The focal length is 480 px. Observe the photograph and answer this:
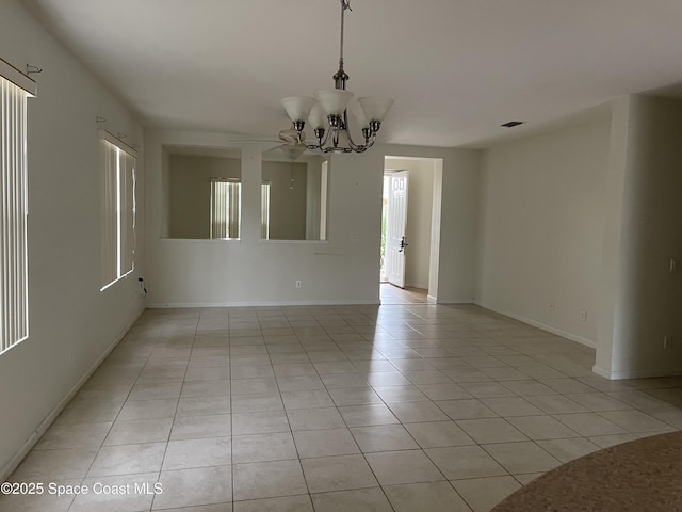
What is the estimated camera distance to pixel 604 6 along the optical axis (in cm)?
237

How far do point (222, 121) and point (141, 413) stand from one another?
3.65m

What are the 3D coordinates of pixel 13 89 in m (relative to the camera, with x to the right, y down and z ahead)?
(-1.65, -0.84, 2.41)

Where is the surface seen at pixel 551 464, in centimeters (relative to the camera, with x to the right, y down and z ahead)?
(115, 114, 262)

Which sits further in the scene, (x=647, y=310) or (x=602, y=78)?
(x=647, y=310)

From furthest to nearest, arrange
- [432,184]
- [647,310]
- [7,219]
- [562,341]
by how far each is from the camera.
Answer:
[432,184] > [562,341] > [647,310] > [7,219]

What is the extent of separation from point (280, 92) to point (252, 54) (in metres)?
0.98

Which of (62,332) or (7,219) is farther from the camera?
(62,332)

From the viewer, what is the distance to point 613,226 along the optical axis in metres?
4.09

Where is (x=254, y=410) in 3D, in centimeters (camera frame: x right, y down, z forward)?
(-59, 105, 327)

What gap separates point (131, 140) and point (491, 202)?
5.02m

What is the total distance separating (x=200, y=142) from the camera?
21.6 feet

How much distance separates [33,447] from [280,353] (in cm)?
228

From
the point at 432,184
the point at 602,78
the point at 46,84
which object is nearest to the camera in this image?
the point at 46,84

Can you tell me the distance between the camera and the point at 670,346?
4289 mm

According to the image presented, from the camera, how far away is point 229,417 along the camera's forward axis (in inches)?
124

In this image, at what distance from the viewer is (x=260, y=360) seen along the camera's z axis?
4414 mm

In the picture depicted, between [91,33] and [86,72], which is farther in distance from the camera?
[86,72]

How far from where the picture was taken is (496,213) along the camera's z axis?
7098 mm

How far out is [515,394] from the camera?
3.71 metres

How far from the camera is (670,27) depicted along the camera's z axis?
2590 millimetres

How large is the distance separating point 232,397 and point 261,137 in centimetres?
423

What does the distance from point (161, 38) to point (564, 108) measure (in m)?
3.55
